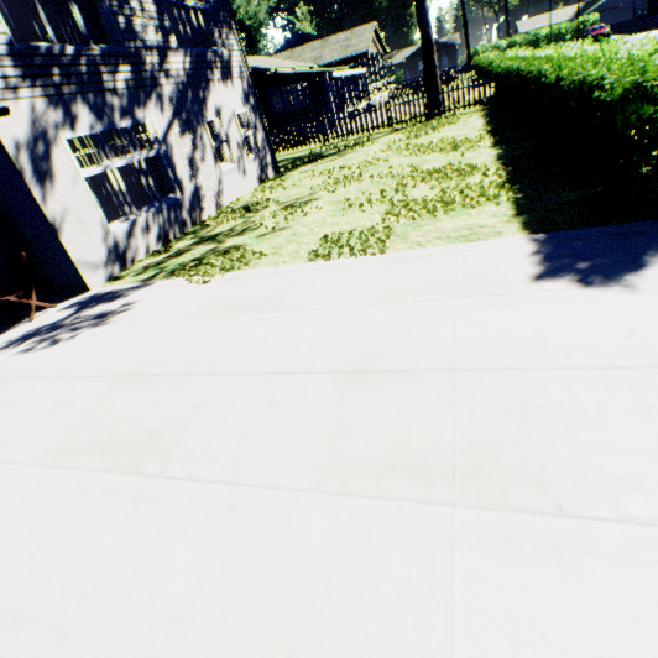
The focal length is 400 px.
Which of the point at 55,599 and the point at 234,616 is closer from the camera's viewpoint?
the point at 234,616

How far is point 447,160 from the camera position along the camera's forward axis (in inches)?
414

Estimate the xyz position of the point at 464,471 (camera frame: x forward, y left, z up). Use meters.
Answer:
(2.59, -0.87, -0.91)

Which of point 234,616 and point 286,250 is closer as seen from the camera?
point 234,616

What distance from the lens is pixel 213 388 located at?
160 inches

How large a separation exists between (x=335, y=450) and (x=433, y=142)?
13.2 m

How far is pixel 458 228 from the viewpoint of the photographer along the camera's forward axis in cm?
617

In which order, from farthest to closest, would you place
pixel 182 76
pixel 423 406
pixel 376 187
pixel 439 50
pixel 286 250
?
pixel 439 50
pixel 182 76
pixel 376 187
pixel 286 250
pixel 423 406

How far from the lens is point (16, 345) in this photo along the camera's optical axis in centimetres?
650

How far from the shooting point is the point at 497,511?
232cm

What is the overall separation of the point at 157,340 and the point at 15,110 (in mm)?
5325

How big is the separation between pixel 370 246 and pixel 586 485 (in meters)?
4.65

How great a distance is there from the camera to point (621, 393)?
2778mm

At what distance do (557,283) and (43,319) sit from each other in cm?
825

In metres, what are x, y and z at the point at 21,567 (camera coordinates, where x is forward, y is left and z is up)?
(2.84, 2.12, -1.63)

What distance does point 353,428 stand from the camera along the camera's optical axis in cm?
314

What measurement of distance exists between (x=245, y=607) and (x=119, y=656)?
692 mm

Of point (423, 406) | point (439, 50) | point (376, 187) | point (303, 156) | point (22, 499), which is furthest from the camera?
point (439, 50)

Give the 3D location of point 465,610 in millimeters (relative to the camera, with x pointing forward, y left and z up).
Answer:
(1973, -661, -1349)

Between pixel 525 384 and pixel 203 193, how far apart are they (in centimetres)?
1087

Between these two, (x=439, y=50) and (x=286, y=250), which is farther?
(x=439, y=50)

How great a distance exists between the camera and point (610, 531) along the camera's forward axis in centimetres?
209

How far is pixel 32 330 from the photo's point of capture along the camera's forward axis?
6919 millimetres
